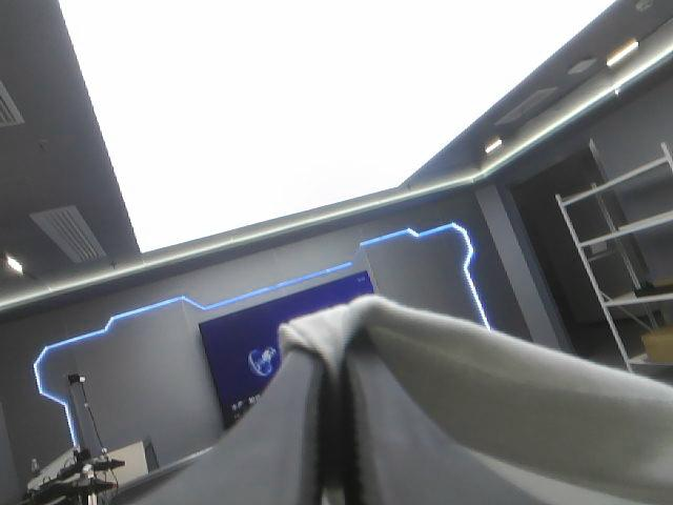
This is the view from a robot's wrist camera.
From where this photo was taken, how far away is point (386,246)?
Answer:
5.31 metres.
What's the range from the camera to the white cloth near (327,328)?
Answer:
0.11 metres.
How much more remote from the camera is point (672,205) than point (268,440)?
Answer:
4.39 metres.
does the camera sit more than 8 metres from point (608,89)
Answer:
No.
